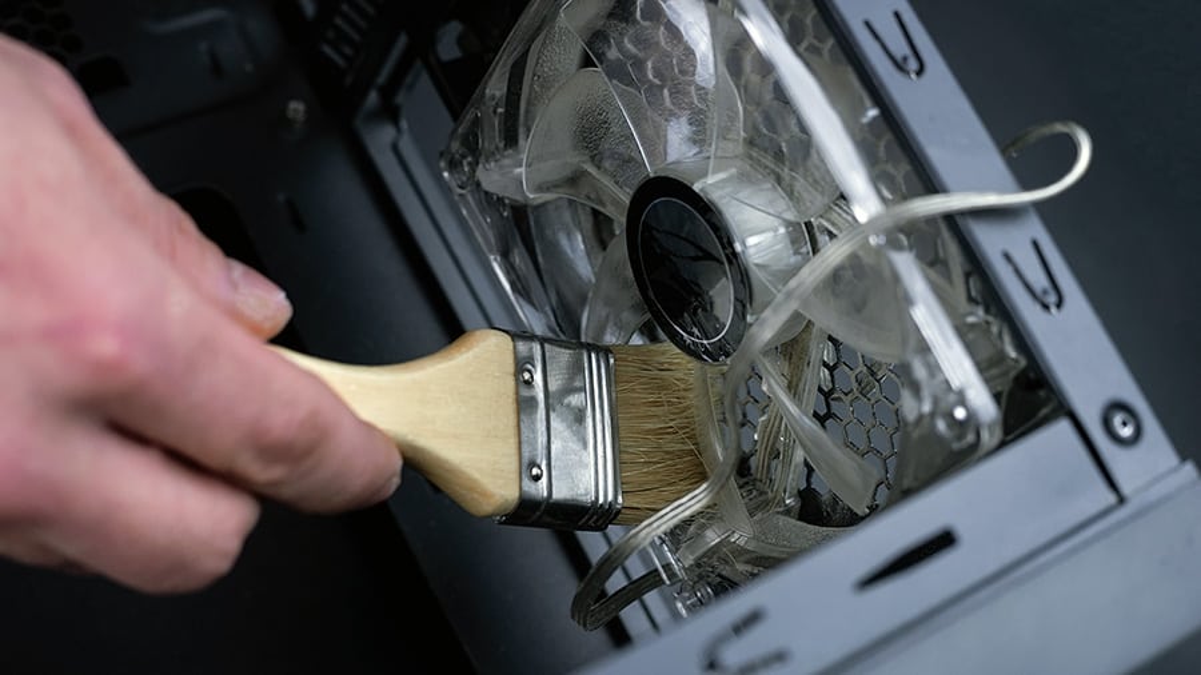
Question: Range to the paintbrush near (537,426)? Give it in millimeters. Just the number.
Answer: 454

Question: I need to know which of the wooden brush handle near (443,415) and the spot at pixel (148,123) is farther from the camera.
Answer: spot at pixel (148,123)

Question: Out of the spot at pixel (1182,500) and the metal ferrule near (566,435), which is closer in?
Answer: spot at pixel (1182,500)

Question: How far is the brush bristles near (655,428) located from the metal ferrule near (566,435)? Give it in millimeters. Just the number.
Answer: 27

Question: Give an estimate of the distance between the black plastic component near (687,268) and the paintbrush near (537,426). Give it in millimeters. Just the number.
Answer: 47

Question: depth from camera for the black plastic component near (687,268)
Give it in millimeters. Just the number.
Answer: 463

